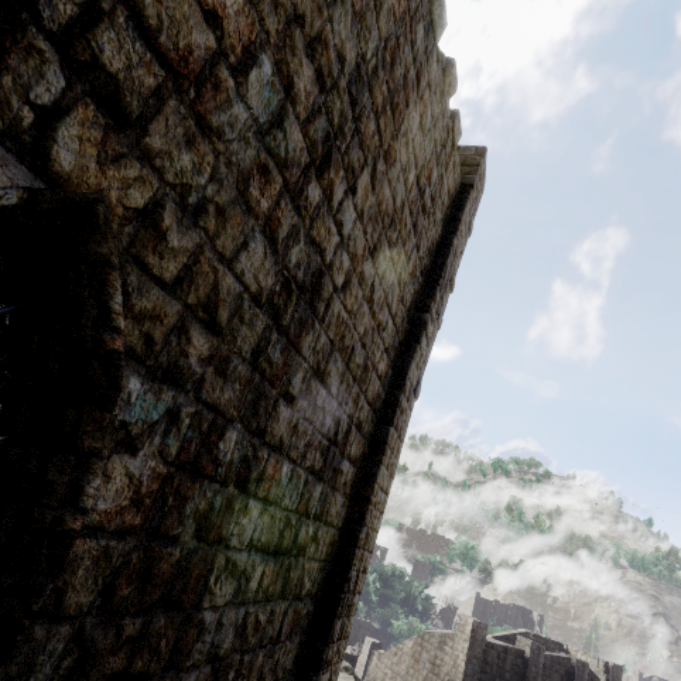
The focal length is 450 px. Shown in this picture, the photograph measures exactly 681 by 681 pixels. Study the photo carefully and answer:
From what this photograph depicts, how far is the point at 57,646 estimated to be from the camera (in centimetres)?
272

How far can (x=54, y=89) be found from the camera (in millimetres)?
2019

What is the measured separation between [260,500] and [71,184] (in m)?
3.38

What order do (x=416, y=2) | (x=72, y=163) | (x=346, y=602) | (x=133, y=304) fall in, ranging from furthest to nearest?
(x=346, y=602), (x=416, y=2), (x=133, y=304), (x=72, y=163)

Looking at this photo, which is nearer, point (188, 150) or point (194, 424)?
point (188, 150)

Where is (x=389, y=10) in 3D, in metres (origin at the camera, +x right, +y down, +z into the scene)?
(0.55, -3.67, 4.88)

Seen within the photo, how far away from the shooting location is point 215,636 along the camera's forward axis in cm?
432

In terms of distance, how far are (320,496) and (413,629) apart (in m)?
79.8

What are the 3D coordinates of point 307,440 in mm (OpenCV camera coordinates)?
(-379, 1156, 5356)

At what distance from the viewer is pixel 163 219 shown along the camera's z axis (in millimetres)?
2747

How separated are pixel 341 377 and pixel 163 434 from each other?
120 inches

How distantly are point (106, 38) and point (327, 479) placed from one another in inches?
210

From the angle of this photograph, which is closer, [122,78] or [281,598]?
[122,78]

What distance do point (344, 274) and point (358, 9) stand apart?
8.75 ft

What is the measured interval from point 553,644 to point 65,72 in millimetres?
54163

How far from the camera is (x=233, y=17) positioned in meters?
2.86

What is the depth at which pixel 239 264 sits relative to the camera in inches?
139

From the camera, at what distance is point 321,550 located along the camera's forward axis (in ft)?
21.4

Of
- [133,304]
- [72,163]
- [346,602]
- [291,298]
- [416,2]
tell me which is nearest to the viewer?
[72,163]

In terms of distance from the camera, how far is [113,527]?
293 centimetres

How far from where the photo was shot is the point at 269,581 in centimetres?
515

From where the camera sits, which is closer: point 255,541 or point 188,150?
point 188,150

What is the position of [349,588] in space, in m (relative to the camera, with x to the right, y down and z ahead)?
(0.16, 3.87, 7.21)
